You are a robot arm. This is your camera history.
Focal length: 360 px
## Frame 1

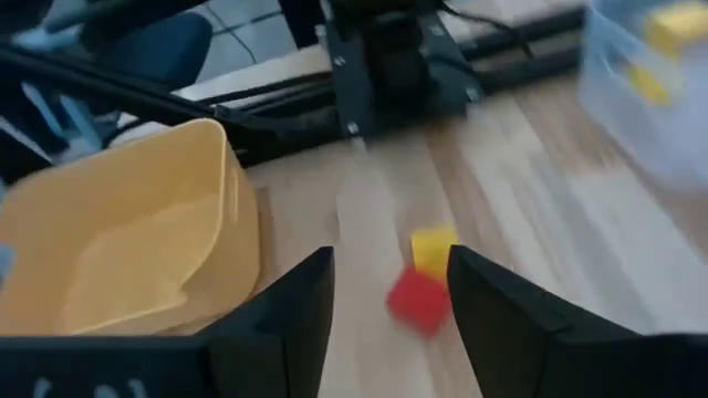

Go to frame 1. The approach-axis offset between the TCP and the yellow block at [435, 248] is 11.6 centimeters.
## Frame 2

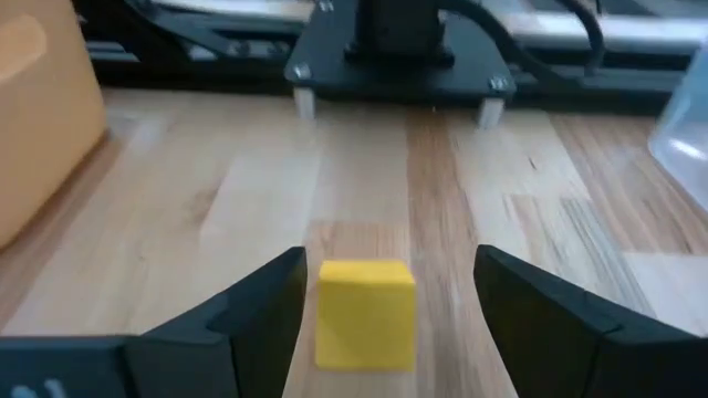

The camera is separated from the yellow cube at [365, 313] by 10.4 centimeters.
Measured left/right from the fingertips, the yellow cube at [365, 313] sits 0.9 centimeters left.
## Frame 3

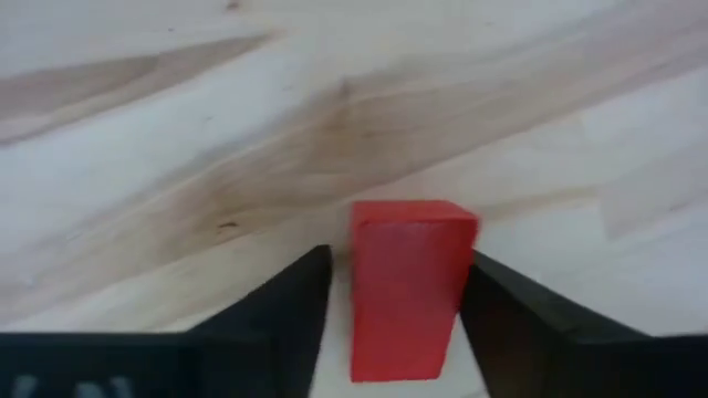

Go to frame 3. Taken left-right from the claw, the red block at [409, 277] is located 0.2 centimeters right.
